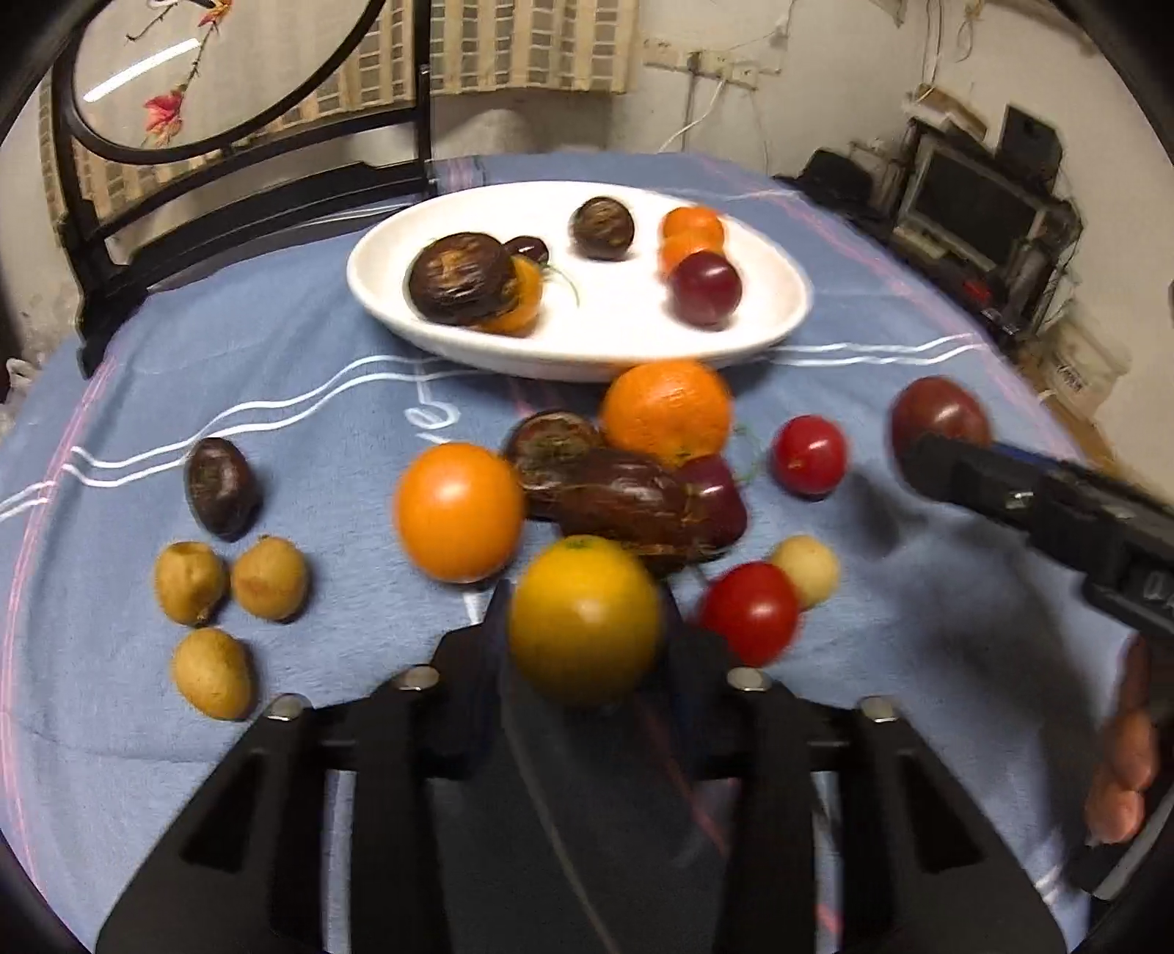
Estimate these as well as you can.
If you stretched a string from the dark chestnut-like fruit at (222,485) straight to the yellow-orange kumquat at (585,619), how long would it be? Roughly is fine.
0.13 meters.
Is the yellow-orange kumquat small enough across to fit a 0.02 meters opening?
No.
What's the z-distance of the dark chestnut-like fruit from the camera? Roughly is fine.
0.12 meters.
